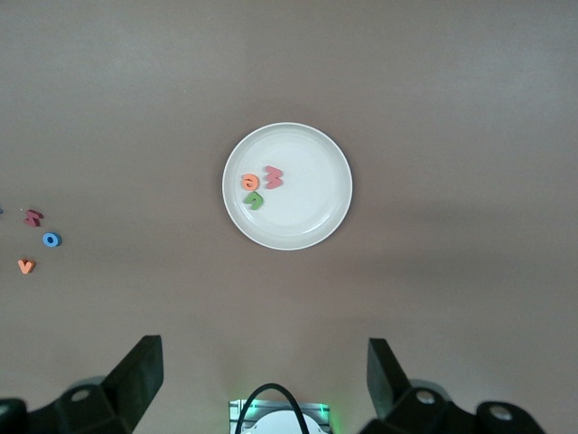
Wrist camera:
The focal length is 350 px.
I need to line up with the plate at (300, 212). How far sideways? Measure in inches. right by 1.1
how far in front of the tool tip is the plate at (300, 212), along the approach
Measure in inches. Digits only. 16.0
Tool frame: the plate at (300, 212)'s up/down offset from the tool axis? Measure in inches. up by 0.9
